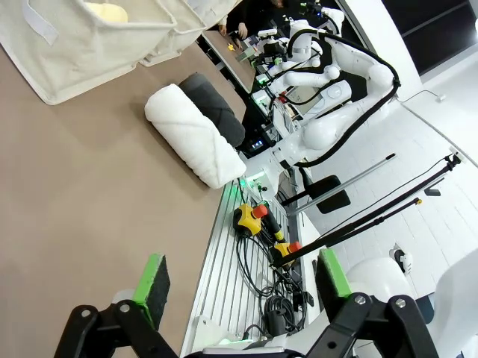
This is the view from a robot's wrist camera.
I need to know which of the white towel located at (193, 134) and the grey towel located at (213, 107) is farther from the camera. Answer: the grey towel
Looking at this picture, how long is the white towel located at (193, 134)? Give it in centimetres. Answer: 20.9 centimetres
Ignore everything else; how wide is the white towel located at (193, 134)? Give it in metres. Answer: 0.085 metres
